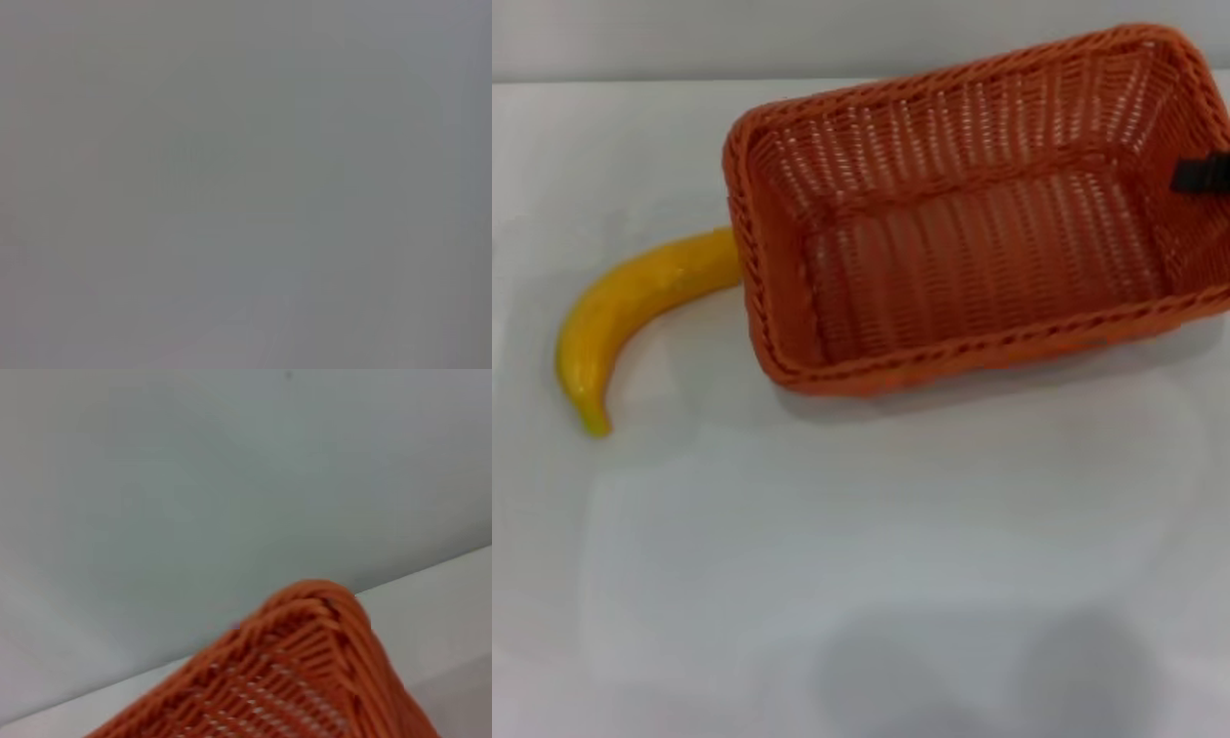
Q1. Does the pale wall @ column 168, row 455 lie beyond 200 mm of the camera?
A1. yes

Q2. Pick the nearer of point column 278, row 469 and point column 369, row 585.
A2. point column 278, row 469

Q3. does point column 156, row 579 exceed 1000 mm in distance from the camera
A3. no

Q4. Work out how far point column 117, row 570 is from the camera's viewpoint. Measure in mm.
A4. 469

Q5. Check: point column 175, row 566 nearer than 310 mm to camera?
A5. no

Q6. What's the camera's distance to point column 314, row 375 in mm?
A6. 334

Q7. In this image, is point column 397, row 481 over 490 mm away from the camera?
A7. no

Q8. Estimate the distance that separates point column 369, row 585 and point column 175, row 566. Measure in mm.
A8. 144

